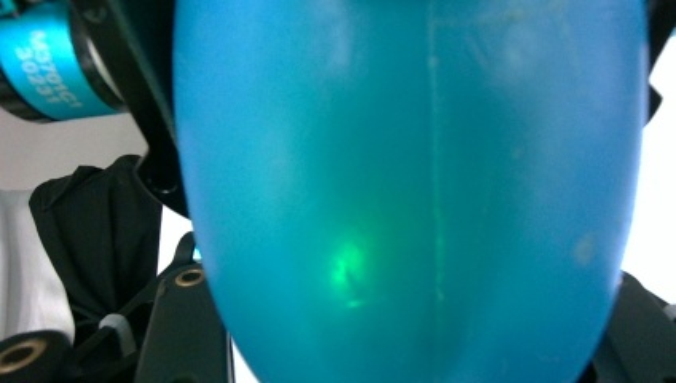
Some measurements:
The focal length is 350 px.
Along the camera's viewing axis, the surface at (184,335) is 65 mm out.
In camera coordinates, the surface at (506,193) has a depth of 46 mm.
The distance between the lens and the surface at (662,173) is 208 mm.
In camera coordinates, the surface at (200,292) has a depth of 76 mm.
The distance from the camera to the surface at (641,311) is 68 mm.
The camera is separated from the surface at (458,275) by 48 mm.
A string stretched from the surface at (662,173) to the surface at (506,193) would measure 238 mm.
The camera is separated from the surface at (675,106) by 223 mm.
